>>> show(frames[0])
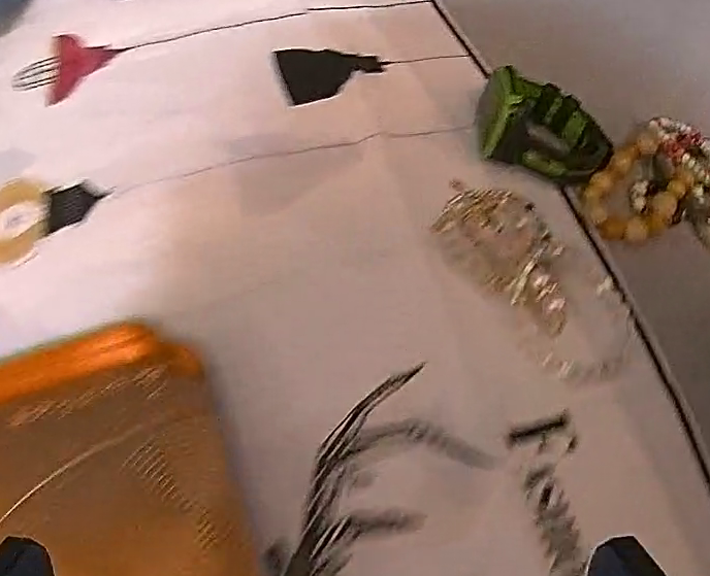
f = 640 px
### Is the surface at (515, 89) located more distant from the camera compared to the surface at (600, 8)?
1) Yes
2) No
2

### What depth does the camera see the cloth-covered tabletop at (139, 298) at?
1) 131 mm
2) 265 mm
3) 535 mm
2

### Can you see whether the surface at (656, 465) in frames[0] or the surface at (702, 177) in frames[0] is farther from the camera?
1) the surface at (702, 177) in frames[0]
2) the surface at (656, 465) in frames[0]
1

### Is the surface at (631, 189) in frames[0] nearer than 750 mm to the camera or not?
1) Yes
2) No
1

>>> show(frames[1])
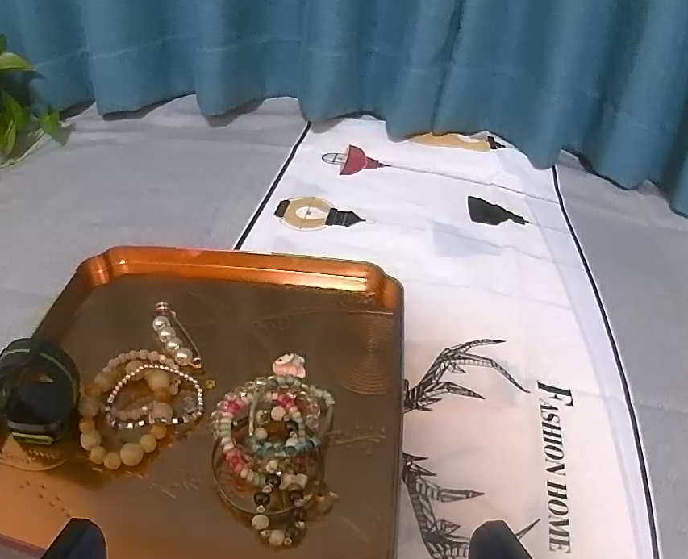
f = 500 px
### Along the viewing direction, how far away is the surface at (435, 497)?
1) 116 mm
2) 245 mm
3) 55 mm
2

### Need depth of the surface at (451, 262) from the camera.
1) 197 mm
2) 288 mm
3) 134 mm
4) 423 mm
4

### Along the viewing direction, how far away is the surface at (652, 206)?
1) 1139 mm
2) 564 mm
2

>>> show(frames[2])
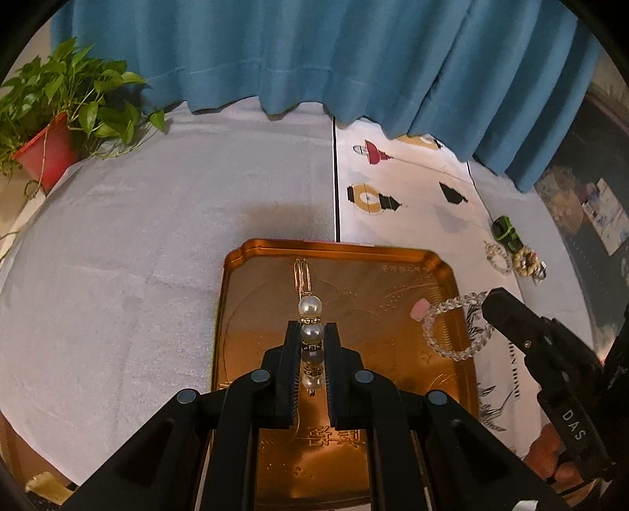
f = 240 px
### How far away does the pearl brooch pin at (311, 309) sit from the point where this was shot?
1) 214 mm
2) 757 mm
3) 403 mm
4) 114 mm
4

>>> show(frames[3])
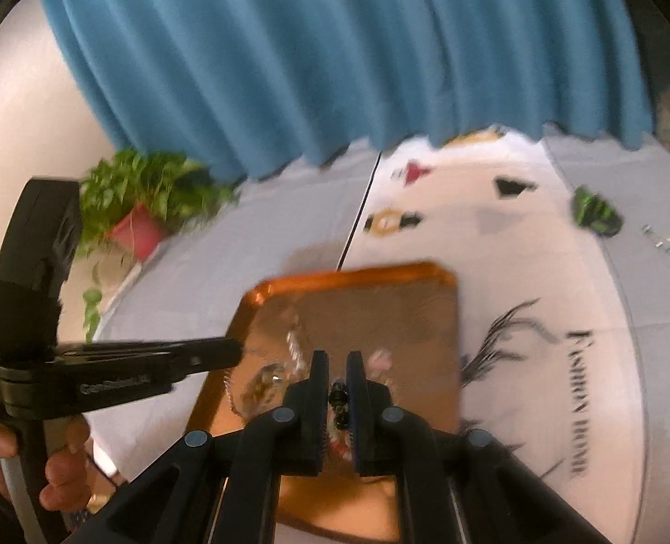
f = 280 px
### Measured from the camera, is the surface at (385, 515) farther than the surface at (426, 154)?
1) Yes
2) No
2

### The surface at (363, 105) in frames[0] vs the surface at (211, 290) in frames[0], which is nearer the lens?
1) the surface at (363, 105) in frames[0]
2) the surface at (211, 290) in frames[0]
2

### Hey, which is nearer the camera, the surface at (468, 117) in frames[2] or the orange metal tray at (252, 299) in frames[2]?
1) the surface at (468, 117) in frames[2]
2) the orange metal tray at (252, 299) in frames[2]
2

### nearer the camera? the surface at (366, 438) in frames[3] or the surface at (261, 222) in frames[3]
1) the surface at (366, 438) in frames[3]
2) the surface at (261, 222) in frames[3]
1

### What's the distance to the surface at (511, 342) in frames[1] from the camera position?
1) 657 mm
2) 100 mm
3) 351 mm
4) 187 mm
3

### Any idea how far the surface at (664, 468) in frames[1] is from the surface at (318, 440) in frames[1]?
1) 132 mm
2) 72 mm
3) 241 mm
3

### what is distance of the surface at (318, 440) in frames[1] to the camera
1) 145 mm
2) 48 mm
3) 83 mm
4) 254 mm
4

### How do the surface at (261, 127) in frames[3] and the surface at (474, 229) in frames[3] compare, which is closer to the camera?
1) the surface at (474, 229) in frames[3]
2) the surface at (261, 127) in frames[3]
1

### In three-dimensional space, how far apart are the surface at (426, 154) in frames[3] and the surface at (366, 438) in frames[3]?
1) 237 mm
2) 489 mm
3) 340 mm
2

